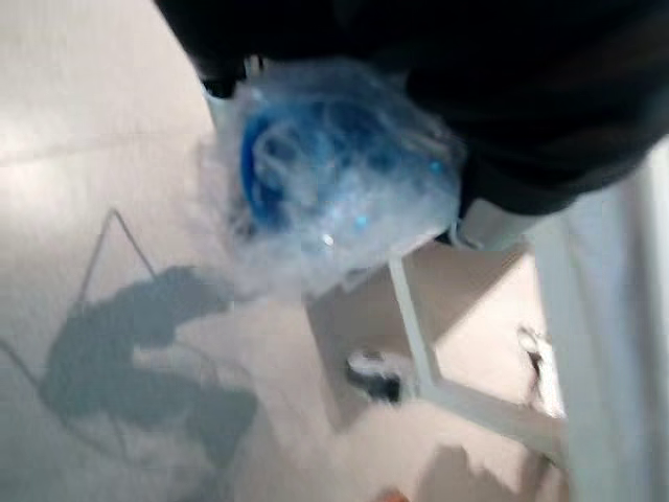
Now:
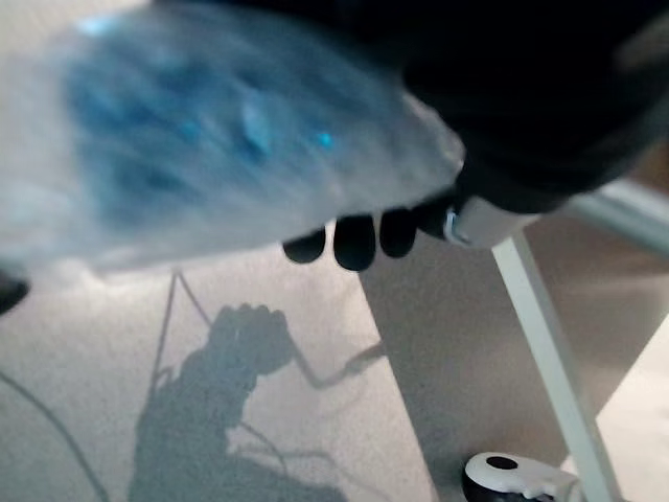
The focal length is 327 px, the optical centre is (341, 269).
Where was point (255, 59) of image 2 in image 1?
moved
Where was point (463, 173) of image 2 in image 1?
on the gripper
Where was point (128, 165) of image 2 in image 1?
moved
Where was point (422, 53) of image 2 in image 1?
on the gripper
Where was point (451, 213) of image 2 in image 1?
on the gripper
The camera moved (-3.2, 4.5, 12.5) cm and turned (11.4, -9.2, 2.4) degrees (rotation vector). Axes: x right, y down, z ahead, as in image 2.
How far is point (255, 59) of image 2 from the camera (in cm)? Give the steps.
Match in image 1: it moved, so can't triangulate
Depth ≈ 8.4 cm
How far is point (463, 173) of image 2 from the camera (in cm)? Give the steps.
Match in image 1: it moves with the camera, so can't triangulate
Depth ≈ 8.2 cm
